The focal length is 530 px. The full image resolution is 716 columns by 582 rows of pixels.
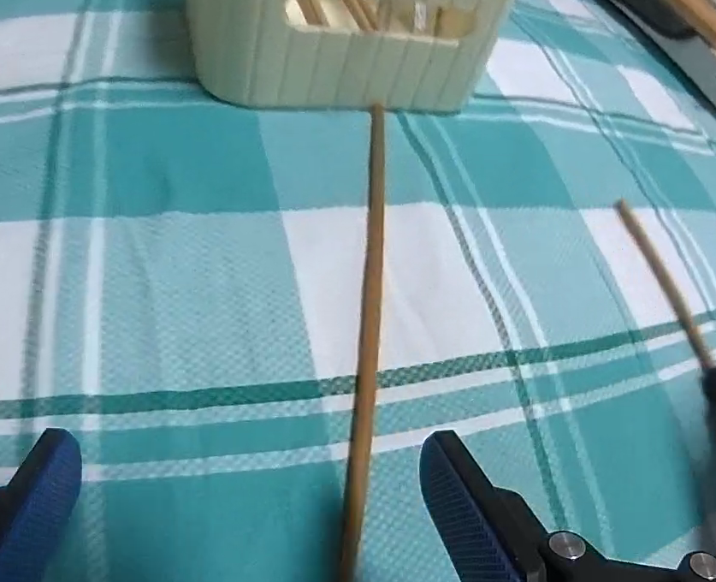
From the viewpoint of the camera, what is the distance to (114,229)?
0.614 feet

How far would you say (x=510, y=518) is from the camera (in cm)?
8.6

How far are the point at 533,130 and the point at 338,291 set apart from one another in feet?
0.628

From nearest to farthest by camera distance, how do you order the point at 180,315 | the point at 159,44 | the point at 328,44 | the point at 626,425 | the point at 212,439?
the point at 212,439 < the point at 180,315 < the point at 626,425 < the point at 328,44 < the point at 159,44

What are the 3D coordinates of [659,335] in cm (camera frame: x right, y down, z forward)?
(16.0, 2.2, 24.4)

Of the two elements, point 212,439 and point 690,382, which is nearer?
point 212,439

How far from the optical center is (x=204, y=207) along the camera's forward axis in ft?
0.673

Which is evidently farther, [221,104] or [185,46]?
[185,46]

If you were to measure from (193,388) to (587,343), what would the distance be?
6.69 inches

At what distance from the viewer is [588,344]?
224mm

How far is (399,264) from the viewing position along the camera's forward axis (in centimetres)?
21.6

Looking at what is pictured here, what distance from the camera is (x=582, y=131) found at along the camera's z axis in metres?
0.333

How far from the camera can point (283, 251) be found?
204 millimetres

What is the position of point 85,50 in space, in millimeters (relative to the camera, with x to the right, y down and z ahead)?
(-147, -139, 247)

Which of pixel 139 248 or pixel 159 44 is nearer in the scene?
pixel 139 248

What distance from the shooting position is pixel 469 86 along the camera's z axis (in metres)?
0.279

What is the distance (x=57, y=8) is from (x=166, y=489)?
0.308 metres

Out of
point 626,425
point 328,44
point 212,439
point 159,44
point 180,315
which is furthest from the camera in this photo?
point 159,44

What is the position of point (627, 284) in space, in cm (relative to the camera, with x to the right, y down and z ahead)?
(14.6, -0.4, 25.7)

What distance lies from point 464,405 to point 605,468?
0.231 feet

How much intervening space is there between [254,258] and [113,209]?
0.061 metres

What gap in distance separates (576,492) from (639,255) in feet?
0.506

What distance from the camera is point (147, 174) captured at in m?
0.207
